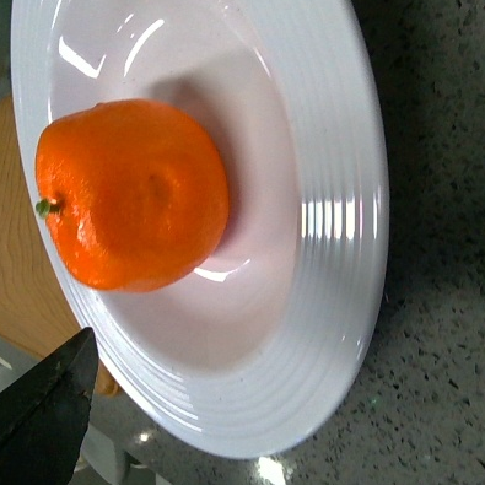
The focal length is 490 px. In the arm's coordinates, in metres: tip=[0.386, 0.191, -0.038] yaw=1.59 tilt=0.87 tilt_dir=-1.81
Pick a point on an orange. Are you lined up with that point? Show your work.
Orange: at (134, 193)
Where the gripper would land if lowered vertically: (363, 302)
Error right in the picture ~ -0.079 m
Error up in the picture ~ 0.014 m
Picture right, in the arm's axes = (cos(yaw), sin(yaw)) = (cos(1.59), sin(1.59)) = (-0.019, 1.000)
Picture up, in the arm's axes = (-sin(yaw), cos(yaw)) = (-1.000, -0.019)
Move = error right * picture right + error up * picture up = -0.079 * (-0.019, 1.000) + 0.014 * (-1.000, -0.019) = (-0.012, -0.079) m
Target = tip + move = (0.386, 0.191) + (-0.012, -0.079) = (0.374, 0.112) m
Length of the move = sqrt((-0.012)**2 + (-0.079)**2) = 0.080 m
Lined up (within 0.02 m)? 0.080 >= 0.02, so no
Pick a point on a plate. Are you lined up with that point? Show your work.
Plate: at (345, 226)
Where the gripper would land if lowered vertically: (363, 302)
Error right in the picture ~ -0.008 m
Error up in the picture ~ 0.018 m
Picture right, in the arm's axes = (cos(yaw), sin(yaw)) = (cos(1.59), sin(1.59)) = (-0.019, 1.000)
Picture up, in the arm's axes = (-sin(yaw), cos(yaw)) = (-1.000, -0.019)
Move = error right * picture right + error up * picture up = -0.008 * (-0.019, 1.000) + 0.018 * (-1.000, -0.019) = (-0.018, -0.008) m
Target = tip + move = (0.386, 0.191) + (-0.018, -0.008) = (0.368, 0.183) m
Length of the move = sqrt((-0.018)**2 + (-0.008)**2) = 0.01970 m
Lined up (within 0.02 m)? 0.01970 < 0.02, so yes
